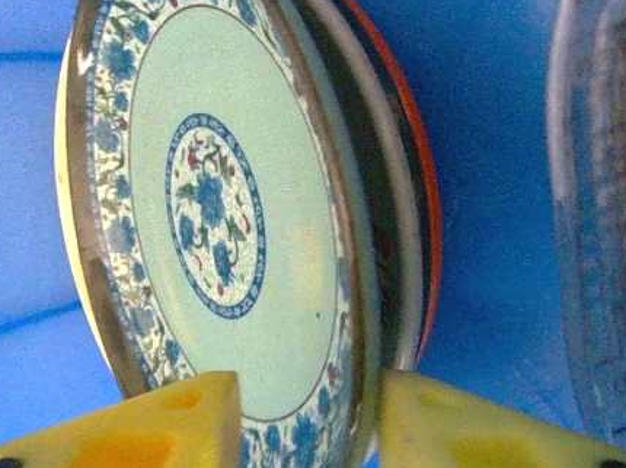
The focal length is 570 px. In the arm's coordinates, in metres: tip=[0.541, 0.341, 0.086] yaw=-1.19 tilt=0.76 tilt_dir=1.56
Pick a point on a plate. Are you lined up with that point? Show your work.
Plate: pixel (219, 239)
Spot straight below the gripper: (467, 302)
Offset right in the picture ≈ -0.061 m
Offset up in the picture ≈ 0.009 m
Picture right, in the arm's axes = (cos(yaw), sin(yaw)) = (cos(-1.19), sin(-1.19)) = (0.372, -0.928)
Picture up, in the arm's axes = (-sin(yaw), cos(yaw)) = (0.928, 0.372)
Move = offset right × picture right + offset up × picture up = -0.061 × (0.372, -0.928) + 0.009 × (0.928, 0.372) = (-0.014, 0.060) m
Goal = tip + move = (0.541, 0.341) + (-0.014, 0.060) = (0.527, 0.401) m
Distance to move = √((-0.014)² + 0.060²) = 0.062 m
Lined up (within 0.02 m)? 0.062 ≥ 0.02, so no
